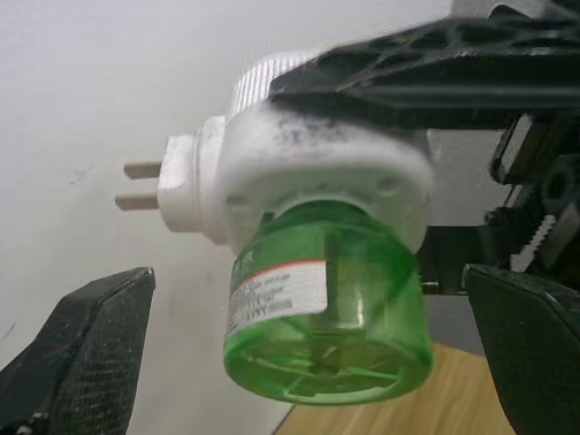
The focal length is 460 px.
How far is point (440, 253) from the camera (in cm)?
14.9
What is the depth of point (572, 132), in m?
0.104
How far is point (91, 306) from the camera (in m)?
0.073
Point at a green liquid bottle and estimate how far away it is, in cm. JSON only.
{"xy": [326, 312], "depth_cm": 8.2}
